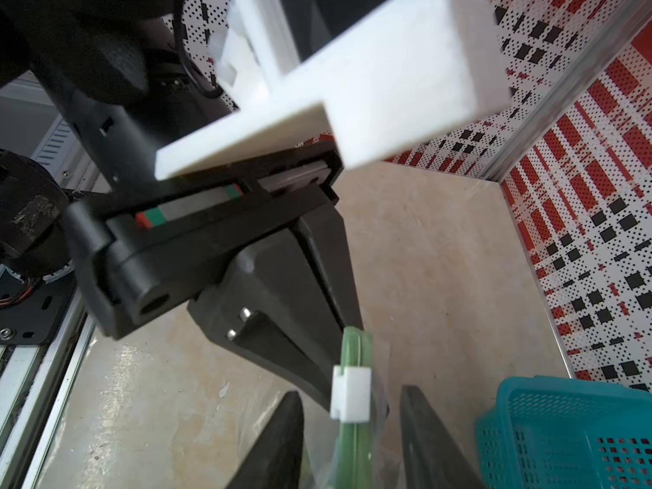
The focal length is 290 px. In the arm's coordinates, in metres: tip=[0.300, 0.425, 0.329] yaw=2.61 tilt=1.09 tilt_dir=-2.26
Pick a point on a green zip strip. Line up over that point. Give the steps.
Green zip strip: pixel (353, 477)
Where the gripper would land: (351, 413)
Gap right in the image: about 0.000 m
Gap up in the image: about -0.016 m
Image right, in the arm's axes = (cos(yaw), sin(yaw)) = (cos(2.61), sin(2.61)) = (-0.862, 0.507)
Image up, in the arm's axes = (-sin(yaw), cos(yaw)) = (-0.507, -0.862)
Move = gap right * image right + gap up * image up = 0.000 * (-0.862, 0.507) + (-0.016) * (-0.507, -0.862) = (0.008, 0.014) m
Goal = tip + move = (0.300, 0.425) + (0.008, 0.014) = (0.308, 0.439) m
Distance to move = sqrt(0.008^2 + 0.014^2) = 0.016 m
Lined up before the move (within 0.02 m)? 0.016 < 0.02, so yes
